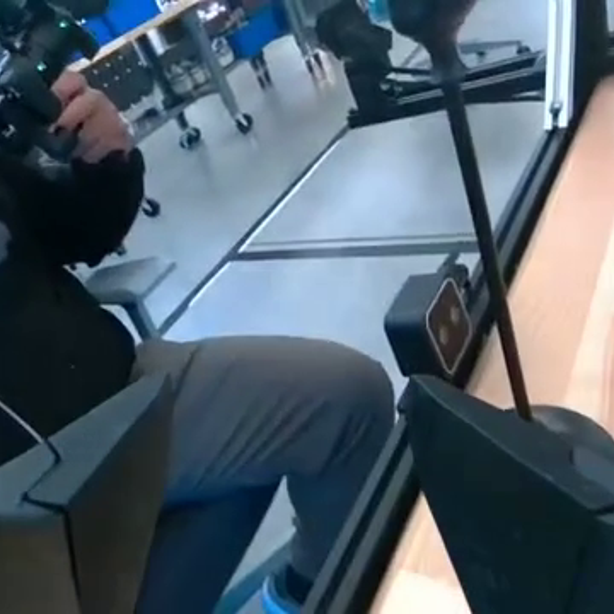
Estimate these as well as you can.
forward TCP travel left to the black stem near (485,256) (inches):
3.7
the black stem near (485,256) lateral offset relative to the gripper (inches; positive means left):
-3.0
